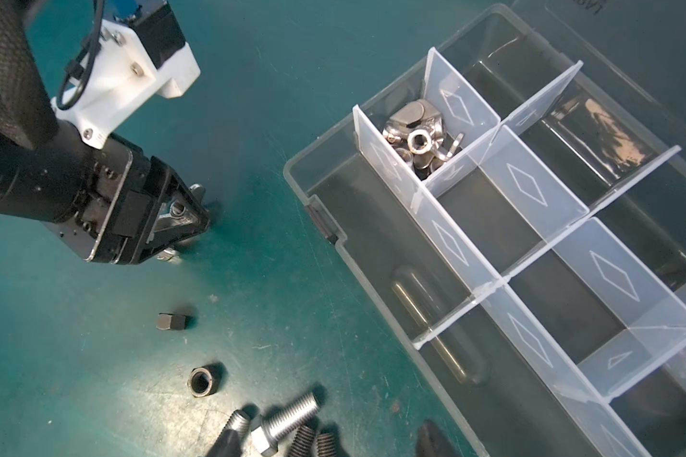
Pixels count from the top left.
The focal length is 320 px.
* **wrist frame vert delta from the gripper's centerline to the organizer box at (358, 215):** 0.8 centimeters up
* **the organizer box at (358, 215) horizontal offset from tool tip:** 3.5 centimeters to the right
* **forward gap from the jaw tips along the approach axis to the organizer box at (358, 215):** 19.7 centimeters
